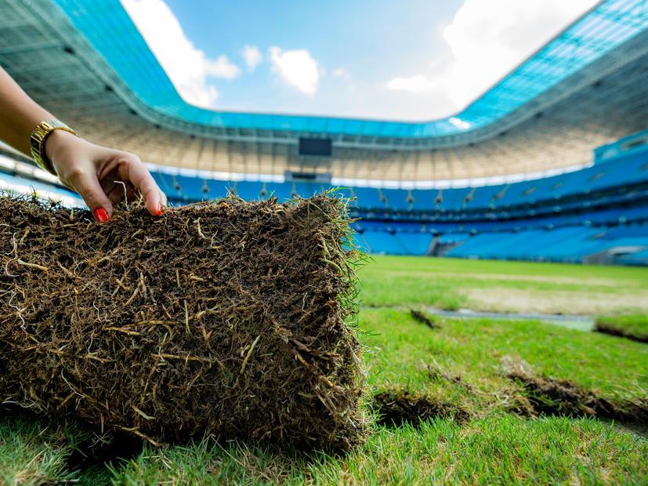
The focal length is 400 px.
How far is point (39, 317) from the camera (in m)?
0.37
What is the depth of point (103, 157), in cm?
46.3
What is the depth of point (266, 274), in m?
0.37
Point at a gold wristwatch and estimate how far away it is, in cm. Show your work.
Location: (41, 142)
Endpoints: (38, 165), (52, 119)
Apparent size = sqrt((52 - 38)^2 + (165 - 119)^2) = 48 px
Actual size: about 5.5 cm
Distance = focal length * actual size / apparent size = 400 * 5.5 / 48 = 45.8 cm
